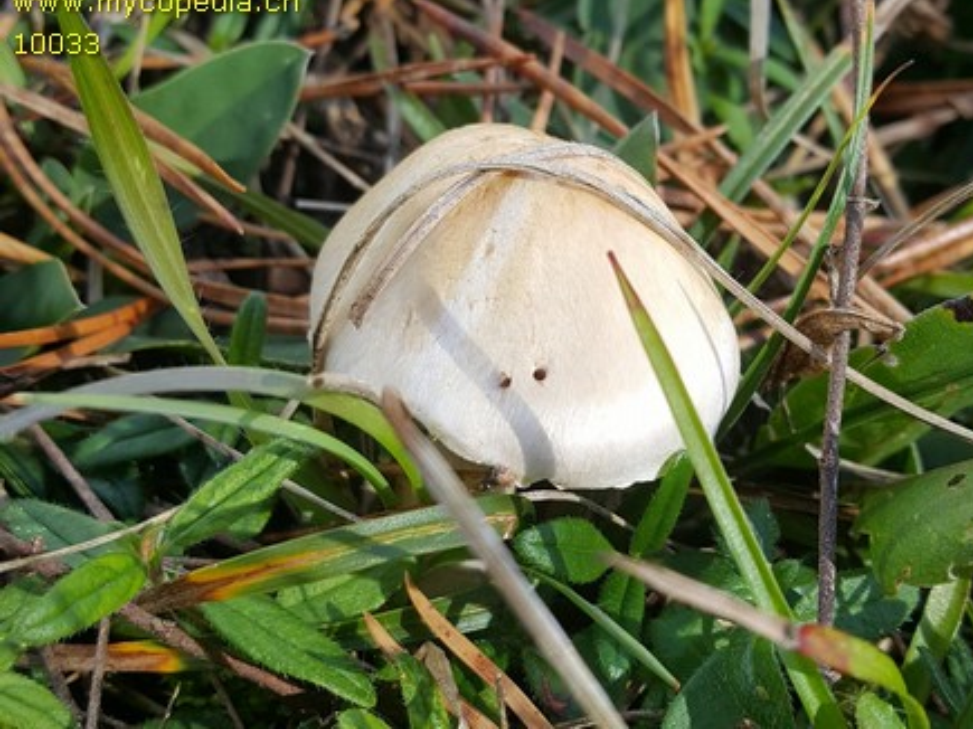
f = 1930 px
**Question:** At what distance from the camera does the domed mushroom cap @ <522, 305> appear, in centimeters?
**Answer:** 20.8 centimeters

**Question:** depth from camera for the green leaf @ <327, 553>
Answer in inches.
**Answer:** 8.3 inches

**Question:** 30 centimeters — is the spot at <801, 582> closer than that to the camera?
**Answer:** yes

